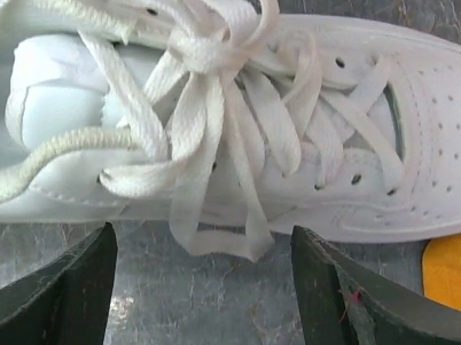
1. Looking at the gripper, is the shoe at (138, 100) off to its left or its right?
(1) right (2) left
2
2. What forward advance puts the fingertips level with the knot at (204, 55)?
0.6 inches
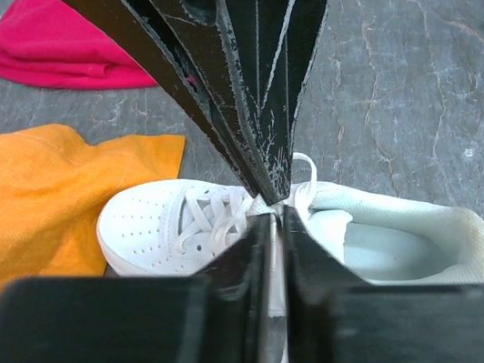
3. Looking at the gripper, is the red cloth at (42, 45) off to its left or its right?
(1) left (2) right
1
4. What forward advance puts the fingertips level with the tongue at (327, 225)?
(1) 0.3 inches (2) 1.1 inches (3) 0.6 inches (4) 0.2 inches
2
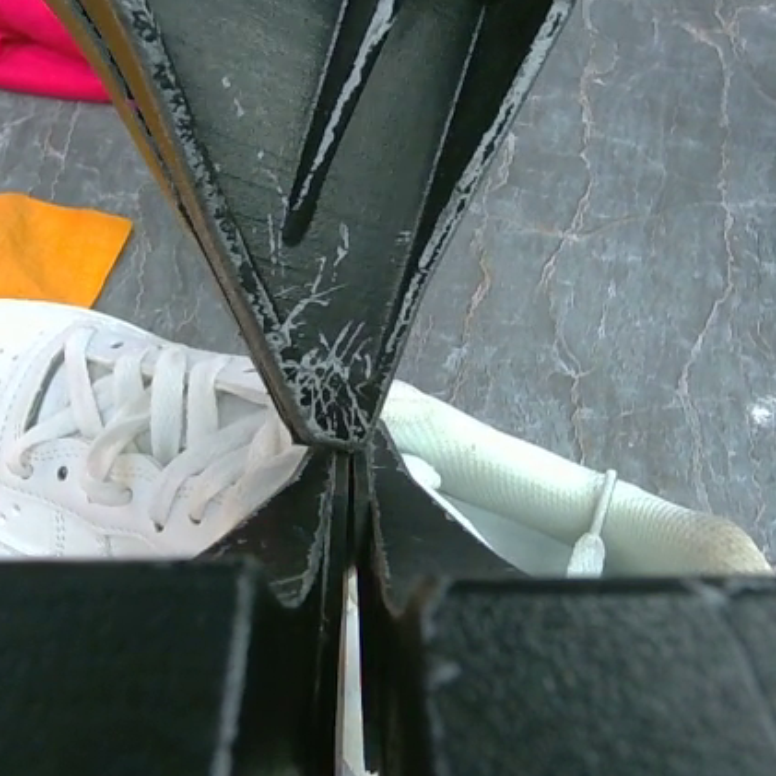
5. Looking at the gripper, is the shoe at (30, 430) off to its left or its right?
(1) left (2) right
1
6. What forward advance puts the fingertips level with the shoe at (30, 430)?
(1) 1.2 inches (2) 0.6 inches
1
